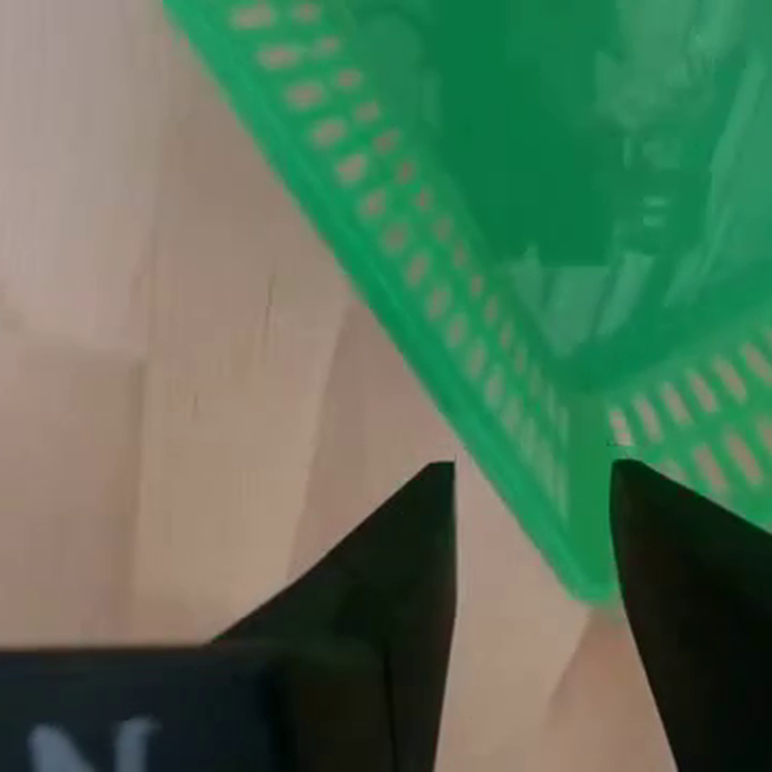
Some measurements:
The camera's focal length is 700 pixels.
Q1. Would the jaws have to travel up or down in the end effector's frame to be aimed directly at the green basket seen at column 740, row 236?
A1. up

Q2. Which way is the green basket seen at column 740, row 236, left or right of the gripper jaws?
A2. right

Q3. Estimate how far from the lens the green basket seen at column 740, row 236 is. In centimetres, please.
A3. approx. 16.8cm

